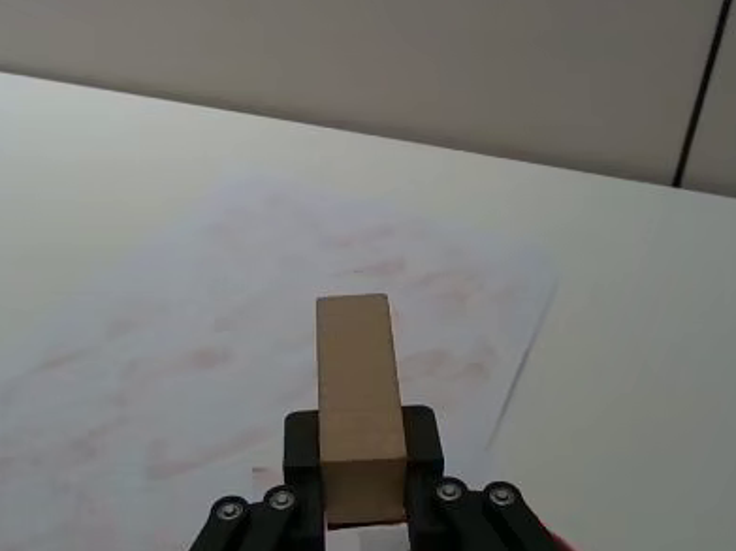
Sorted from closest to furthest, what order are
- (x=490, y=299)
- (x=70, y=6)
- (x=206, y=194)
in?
(x=490, y=299), (x=206, y=194), (x=70, y=6)

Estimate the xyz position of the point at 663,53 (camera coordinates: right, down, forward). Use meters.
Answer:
(0.161, -0.122, 0.405)

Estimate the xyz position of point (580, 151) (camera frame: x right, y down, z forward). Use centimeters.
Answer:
(12.9, -7.6, 45.4)

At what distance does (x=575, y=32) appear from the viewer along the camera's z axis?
414 mm

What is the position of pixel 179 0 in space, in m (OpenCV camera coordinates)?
(-0.127, -0.186, 0.486)

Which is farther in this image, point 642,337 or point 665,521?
point 642,337

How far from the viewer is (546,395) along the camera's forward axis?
12.38 inches

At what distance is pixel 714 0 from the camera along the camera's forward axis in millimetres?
381

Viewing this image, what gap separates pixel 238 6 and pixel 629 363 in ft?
1.072

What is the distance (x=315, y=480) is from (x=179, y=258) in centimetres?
24.7

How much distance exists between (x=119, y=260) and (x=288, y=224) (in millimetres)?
92

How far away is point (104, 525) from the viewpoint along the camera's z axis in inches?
10.23

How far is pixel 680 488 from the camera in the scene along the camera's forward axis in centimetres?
28.1

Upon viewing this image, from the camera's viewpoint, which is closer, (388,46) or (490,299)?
(490,299)

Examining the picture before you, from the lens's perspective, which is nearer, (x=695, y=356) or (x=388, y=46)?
(x=695, y=356)

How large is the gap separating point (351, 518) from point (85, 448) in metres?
0.161

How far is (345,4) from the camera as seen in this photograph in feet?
1.475

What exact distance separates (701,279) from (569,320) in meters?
0.078

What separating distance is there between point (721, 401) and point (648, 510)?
0.069m

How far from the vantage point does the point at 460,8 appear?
0.427 meters

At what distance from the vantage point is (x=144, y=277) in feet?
1.215

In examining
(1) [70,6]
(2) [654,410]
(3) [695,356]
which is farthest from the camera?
(1) [70,6]

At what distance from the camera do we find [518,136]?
1.517ft
